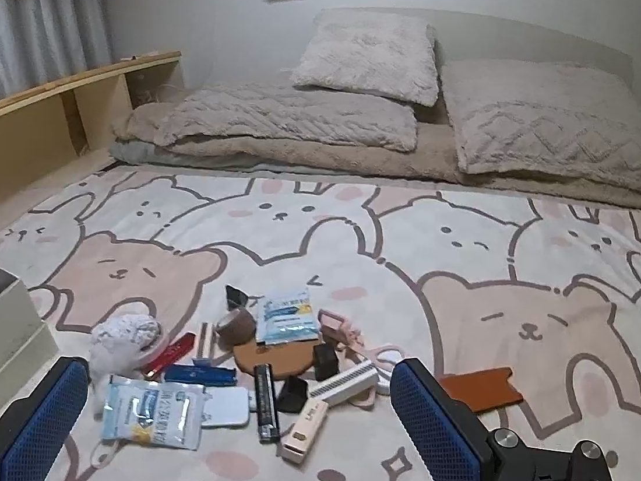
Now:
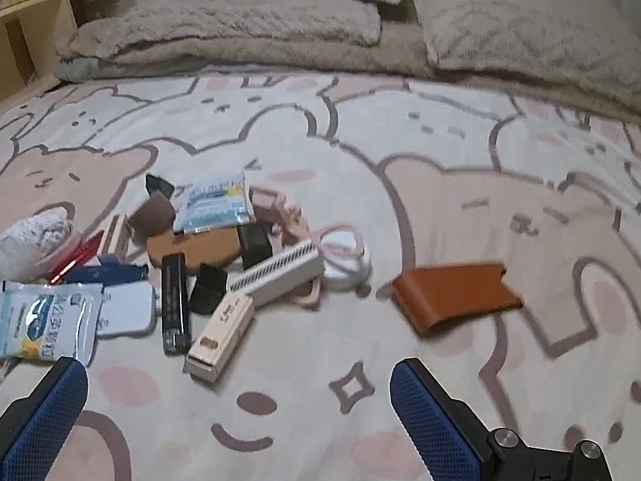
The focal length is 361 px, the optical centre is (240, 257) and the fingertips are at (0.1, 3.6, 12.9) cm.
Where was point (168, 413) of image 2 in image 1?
out of view
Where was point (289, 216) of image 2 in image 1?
[351, 335]
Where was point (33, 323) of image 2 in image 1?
[142, 413]
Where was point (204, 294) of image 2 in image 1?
[288, 397]
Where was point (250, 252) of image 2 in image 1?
[324, 366]
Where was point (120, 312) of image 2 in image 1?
[221, 409]
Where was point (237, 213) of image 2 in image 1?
[309, 330]
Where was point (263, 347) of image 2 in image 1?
[334, 437]
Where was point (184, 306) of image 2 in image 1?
[274, 407]
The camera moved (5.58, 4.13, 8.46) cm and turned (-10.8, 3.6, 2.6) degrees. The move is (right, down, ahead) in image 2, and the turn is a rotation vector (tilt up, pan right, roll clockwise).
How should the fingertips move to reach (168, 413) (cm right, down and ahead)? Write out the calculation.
Match in image 1: out of view, so can't triangulate
Depth ≈ 20.1 cm
Right of the camera ≈ -4.4 cm
Down from the camera ≈ 9.4 cm
From the fingertips = (right, down, depth) − fingertips = (-4.4, 9.4, 20.1) − (0.1, 3.6, 12.9) = (-4.5, 5.8, 7.2) cm
Between the fingers? no
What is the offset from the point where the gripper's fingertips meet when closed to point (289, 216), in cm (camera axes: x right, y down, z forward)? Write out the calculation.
Match in image 1: (351, 335)
Lens distortion: too large to triangulate
Depth ≈ 28.8 cm
Right of the camera ≈ 4.0 cm
Down from the camera ≈ -3.4 cm
From the fingertips = (right, down, depth) − fingertips = (4.0, -3.4, 28.8) − (0.1, 3.6, 12.9) = (3.9, -7.0, 15.9) cm
Between the fingers? no
